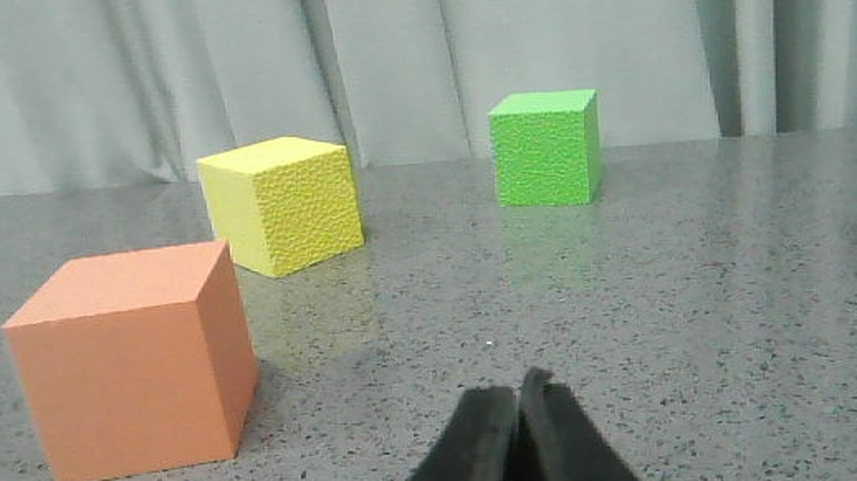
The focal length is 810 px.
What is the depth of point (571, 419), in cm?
10.6
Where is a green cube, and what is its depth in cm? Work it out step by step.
Location: (543, 131)
Opposite edges: (495, 151), (599, 146)
Apparent size = sqrt((599 - 495)^2 + (151 - 146)^2) = 104 px
True size: about 6.8 cm
Distance from the camera = focal length * true size / apparent size = 810 * 6.8 / 104 = 53.0 cm
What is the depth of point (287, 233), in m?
0.443
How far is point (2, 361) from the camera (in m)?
0.383
